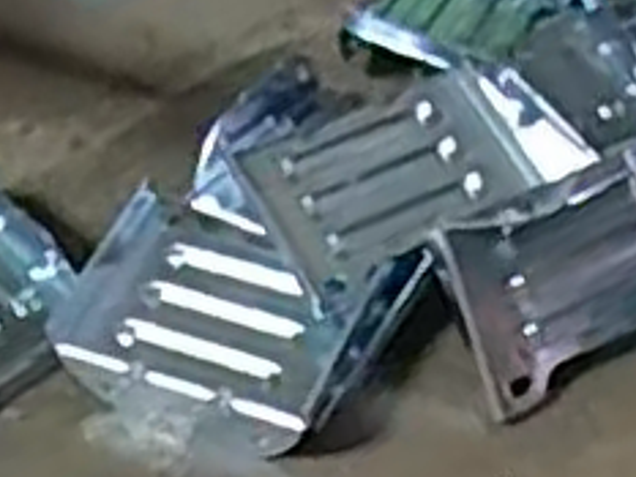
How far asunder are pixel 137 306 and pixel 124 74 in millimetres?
95

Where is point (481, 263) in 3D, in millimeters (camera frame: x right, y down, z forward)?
(34, 5, 341)

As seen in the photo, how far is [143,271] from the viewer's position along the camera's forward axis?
36.4 cm

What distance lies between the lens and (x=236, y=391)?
13.50 inches

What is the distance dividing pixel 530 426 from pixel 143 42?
0.157 meters

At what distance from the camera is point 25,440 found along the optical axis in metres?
0.358

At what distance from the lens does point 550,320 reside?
1.155 ft

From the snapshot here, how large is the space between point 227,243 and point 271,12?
101mm

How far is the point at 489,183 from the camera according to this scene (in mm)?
361

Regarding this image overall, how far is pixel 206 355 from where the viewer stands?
0.349 m

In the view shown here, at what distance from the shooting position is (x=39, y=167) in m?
0.411

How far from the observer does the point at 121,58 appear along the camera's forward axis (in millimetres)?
436

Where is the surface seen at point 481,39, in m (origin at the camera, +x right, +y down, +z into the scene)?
(0.042, -0.051, 0.417)

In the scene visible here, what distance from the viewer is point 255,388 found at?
0.343 m

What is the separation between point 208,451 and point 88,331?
0.036 metres

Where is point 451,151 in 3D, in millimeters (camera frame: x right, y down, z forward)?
(30, -19, 366)

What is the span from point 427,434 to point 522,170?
61mm

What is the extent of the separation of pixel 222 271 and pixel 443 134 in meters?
0.058
